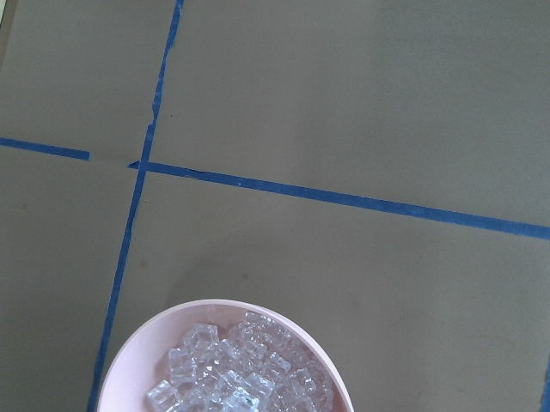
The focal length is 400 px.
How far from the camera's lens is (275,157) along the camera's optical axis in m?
0.388

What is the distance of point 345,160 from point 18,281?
397mm

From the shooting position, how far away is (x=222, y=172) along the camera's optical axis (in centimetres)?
40.2

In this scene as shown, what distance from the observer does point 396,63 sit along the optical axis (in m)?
0.365

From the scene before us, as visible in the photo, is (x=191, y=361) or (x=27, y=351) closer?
(x=191, y=361)

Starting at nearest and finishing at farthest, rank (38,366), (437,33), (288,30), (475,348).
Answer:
(475,348) → (437,33) → (288,30) → (38,366)

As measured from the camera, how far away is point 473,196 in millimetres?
337

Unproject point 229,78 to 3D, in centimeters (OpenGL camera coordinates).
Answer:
(-4.8, 13.0, -41.0)

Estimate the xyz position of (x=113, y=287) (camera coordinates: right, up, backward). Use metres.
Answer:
(-0.174, -0.089, -0.424)

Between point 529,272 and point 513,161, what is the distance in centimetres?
9.2

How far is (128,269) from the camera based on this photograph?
0.421m

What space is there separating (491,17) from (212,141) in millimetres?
279

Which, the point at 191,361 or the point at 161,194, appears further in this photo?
the point at 161,194

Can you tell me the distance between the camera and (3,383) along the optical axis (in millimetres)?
451

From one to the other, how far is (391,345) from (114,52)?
42.5cm

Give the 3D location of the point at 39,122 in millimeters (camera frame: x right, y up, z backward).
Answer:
(-283, 99, -474)

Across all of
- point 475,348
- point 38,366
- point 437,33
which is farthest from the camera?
point 38,366

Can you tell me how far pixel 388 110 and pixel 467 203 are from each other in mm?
108

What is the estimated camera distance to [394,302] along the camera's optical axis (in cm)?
34.6

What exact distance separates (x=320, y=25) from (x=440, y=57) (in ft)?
0.384

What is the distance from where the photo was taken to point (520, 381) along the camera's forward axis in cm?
31.5

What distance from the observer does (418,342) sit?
33.8cm
